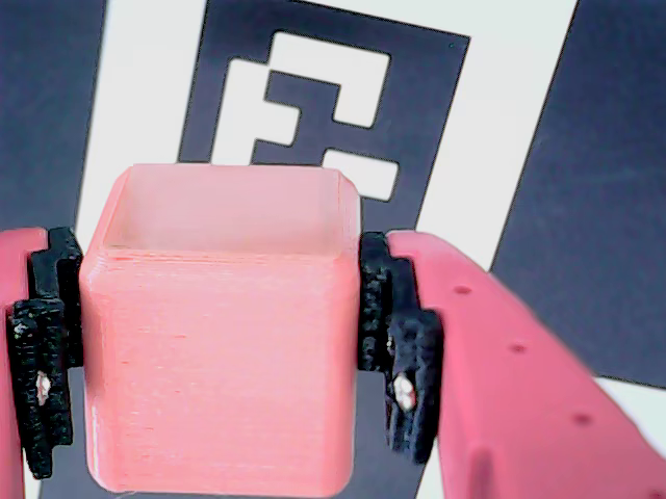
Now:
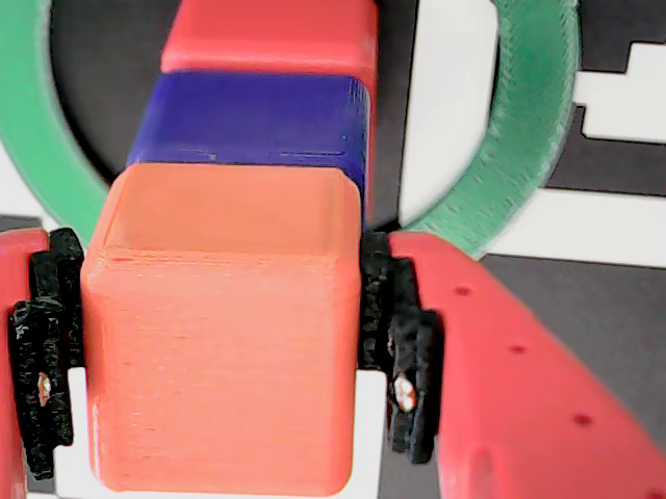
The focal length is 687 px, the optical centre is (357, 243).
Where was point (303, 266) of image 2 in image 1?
moved
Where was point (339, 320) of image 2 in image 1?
moved
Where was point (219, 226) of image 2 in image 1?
moved
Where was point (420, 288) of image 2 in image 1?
moved
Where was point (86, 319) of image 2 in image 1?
moved
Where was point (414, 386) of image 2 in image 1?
moved
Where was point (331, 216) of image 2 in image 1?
moved
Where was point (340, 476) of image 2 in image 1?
moved
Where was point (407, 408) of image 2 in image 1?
moved
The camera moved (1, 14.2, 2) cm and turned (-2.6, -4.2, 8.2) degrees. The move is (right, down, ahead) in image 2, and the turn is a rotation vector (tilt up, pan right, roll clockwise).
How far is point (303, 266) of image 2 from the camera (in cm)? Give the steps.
Same point in image 1: it moved, so can't triangulate
Estimated depth ≈ 10.9 cm
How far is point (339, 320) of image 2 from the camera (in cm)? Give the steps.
Same point in image 1: it moved, so can't triangulate
Estimated depth ≈ 11.1 cm
